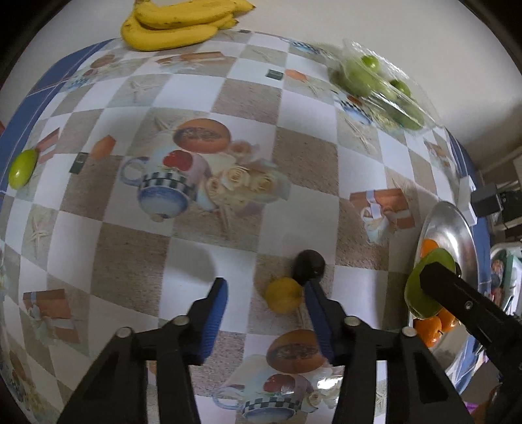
the dark round fruit at <309, 264> span across - 2.4cm
the mango at <416, 291> → the small yellow fruit at <283, 295> length - 9.1cm
